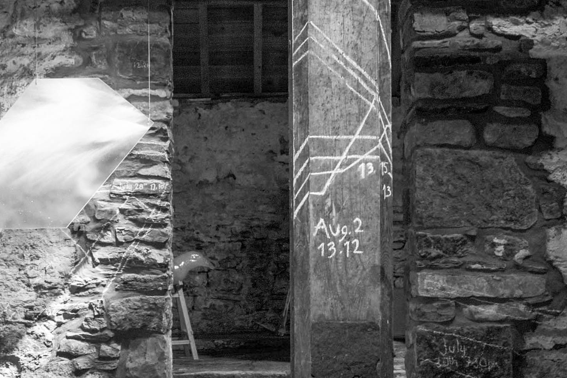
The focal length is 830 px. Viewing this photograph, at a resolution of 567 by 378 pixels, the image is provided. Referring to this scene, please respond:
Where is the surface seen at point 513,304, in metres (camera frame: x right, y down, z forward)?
(0.86, 0.43, 3.11)

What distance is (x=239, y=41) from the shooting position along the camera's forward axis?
5.95 meters

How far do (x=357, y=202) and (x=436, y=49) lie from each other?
64.7 inches

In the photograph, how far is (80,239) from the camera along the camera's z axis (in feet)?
9.98

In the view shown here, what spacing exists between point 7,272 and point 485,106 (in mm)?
1888

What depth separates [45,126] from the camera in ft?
9.83

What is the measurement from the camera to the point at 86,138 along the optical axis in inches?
117

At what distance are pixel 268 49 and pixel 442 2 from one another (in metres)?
2.96

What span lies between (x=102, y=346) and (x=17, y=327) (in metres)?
0.33

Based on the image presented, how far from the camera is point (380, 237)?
1701 mm

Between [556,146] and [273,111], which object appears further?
[273,111]

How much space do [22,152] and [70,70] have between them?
373mm

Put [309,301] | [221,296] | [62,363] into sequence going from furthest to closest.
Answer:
[221,296] > [62,363] > [309,301]

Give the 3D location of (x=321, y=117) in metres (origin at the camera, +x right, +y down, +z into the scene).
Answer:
(0.08, -0.14, 1.70)

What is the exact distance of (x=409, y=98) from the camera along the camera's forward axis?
3250mm

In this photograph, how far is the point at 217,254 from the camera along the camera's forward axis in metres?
7.01

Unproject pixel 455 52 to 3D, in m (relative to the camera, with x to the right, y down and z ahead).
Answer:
(0.64, -0.51, 3.19)

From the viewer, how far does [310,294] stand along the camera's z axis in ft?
5.49

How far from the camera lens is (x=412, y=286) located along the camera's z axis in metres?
3.13

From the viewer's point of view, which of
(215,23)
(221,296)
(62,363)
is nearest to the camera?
(62,363)

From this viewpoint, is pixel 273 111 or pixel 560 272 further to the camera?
pixel 273 111

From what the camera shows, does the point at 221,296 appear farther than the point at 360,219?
Yes

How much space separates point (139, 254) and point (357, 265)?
5.03 feet
